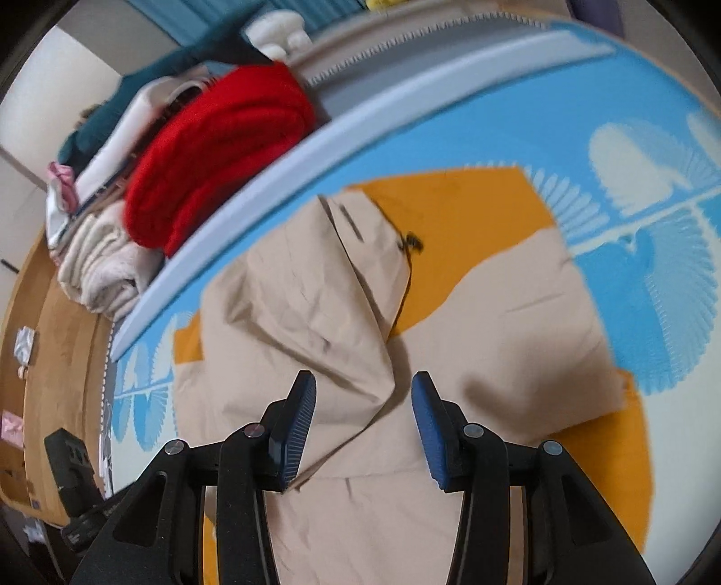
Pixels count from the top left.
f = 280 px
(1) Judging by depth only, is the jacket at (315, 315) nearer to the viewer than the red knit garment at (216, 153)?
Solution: yes
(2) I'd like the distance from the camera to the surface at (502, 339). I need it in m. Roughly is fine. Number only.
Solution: 0.21
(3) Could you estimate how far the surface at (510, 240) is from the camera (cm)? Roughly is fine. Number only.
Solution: 23
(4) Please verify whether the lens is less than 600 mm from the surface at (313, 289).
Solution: yes
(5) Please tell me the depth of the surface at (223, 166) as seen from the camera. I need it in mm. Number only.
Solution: 502
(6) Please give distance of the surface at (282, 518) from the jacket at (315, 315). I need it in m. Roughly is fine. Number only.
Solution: 0.23
